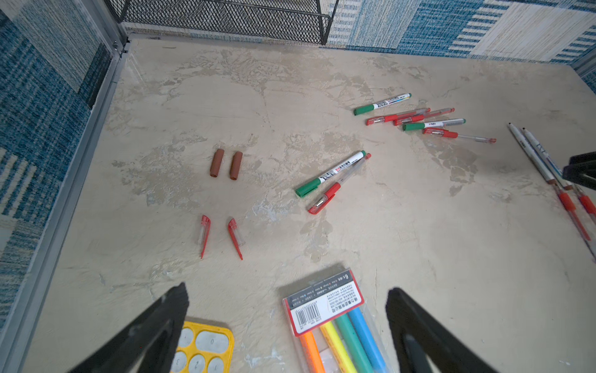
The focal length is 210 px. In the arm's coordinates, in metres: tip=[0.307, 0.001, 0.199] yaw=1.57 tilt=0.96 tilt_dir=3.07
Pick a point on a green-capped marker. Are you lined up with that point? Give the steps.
Green-capped marker: at (381, 104)
Spot straight below the gripper: (268, 300)
Gap right in the picture ≈ 0.211 m
Gap up in the picture ≈ 0.313 m
Picture right, in the arm's axes = (cos(yaw), sin(yaw)) = (cos(1.57), sin(1.57)) = (0.001, 1.000)
Picture up, in the arm's axes = (-sin(yaw), cos(yaw)) = (-1.000, 0.001)
Move = gap right × picture right + gap up × picture up = 0.211 × (0.001, 1.000) + 0.313 × (-1.000, 0.001) = (-0.313, 0.211) m
New position = tip + move = (0.307, 0.001) + (-0.313, 0.211) = (-0.006, 0.212) m
Length of the move = √((-0.313)² + 0.211²) = 0.377 m
Lined up (within 0.02 m)? 0.377 ≥ 0.02, so no
